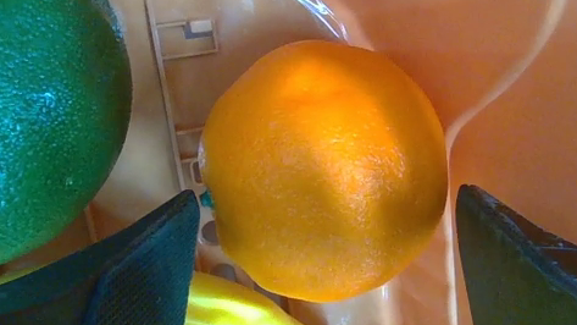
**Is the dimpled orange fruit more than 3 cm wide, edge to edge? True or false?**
true

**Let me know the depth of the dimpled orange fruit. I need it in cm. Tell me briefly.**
12.6 cm, roughly.

